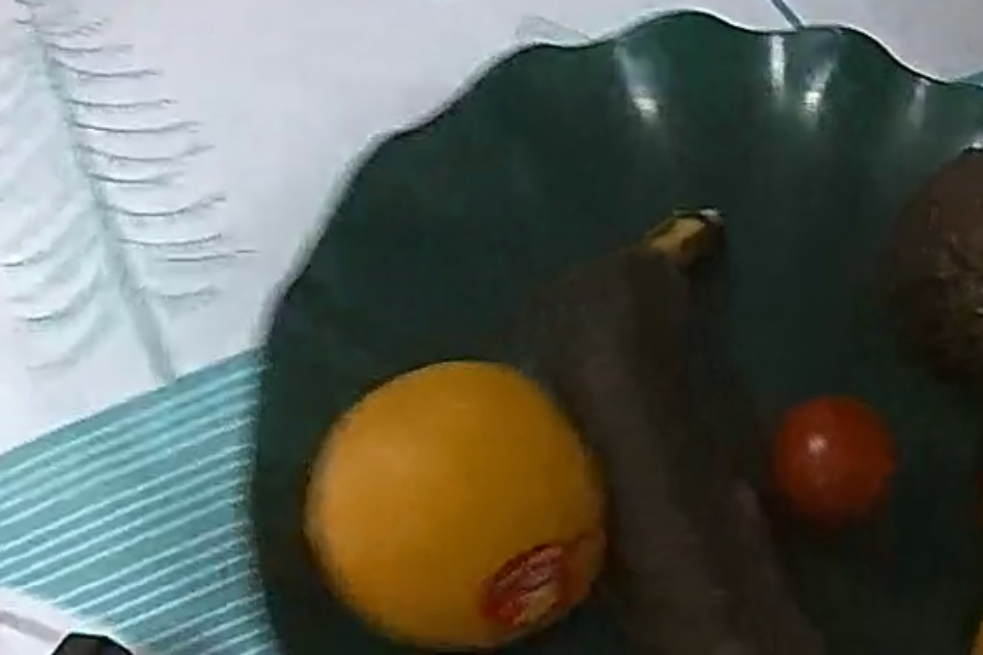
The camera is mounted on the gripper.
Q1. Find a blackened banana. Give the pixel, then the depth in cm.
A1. x=711, y=539, 20 cm

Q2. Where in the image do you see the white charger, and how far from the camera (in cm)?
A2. white charger not visible

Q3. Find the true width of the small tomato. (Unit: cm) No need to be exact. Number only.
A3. 3

